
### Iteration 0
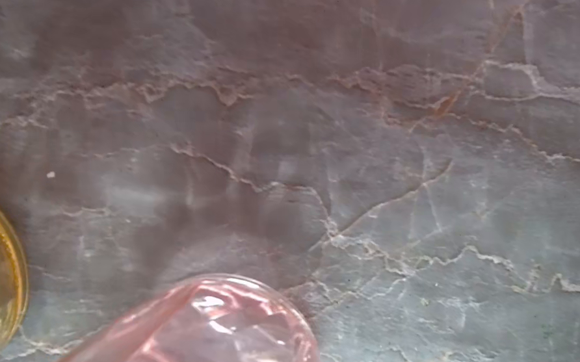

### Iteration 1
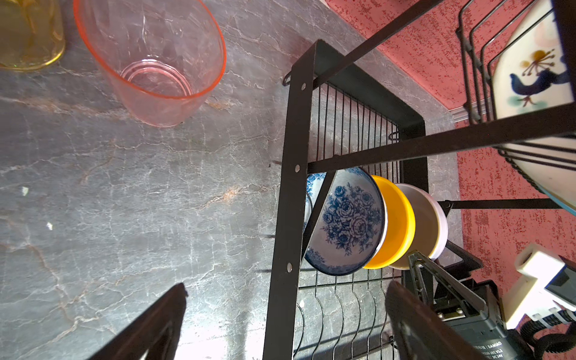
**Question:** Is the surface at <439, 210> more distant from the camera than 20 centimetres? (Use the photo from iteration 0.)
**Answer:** No


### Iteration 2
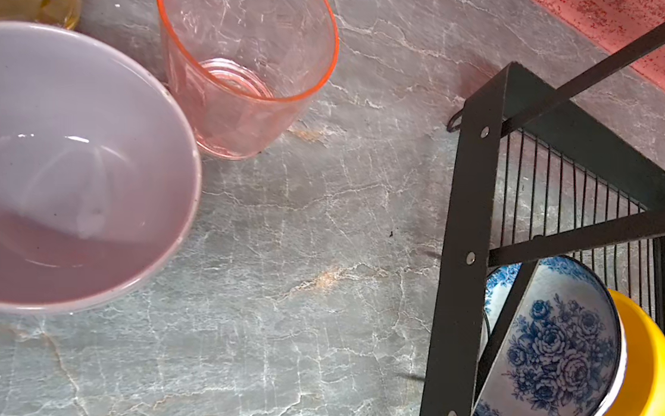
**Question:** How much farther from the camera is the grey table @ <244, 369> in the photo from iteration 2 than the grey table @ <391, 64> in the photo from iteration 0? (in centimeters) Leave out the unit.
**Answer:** 9.7


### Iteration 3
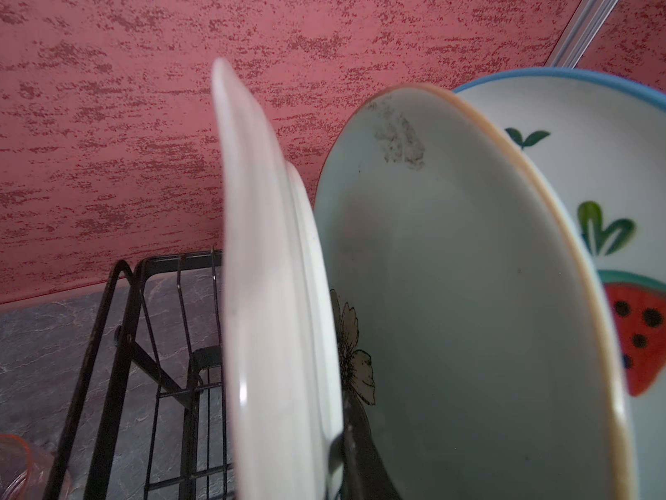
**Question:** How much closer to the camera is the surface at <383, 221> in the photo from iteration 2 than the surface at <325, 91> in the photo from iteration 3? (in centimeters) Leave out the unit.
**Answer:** 7.8


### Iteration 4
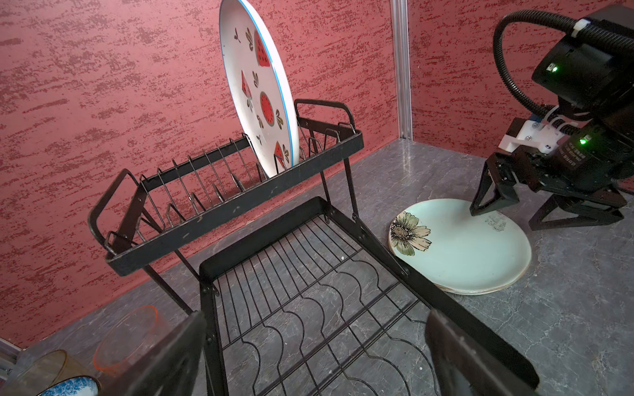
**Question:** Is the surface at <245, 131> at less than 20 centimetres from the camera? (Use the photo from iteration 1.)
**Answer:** No

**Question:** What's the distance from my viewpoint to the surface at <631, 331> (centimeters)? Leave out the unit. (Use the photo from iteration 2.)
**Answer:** 24.0

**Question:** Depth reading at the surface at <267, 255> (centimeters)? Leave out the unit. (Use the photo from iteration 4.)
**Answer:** 46.9

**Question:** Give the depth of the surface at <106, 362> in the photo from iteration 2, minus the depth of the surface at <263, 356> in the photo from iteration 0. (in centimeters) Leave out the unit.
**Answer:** 7.3

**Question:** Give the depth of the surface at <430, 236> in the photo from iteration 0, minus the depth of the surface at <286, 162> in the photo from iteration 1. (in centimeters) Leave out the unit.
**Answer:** -9.3

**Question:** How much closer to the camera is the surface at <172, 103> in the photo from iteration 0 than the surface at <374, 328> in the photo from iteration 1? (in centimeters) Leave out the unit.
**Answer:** 20.0

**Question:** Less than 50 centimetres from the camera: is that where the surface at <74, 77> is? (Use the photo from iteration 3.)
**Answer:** Yes

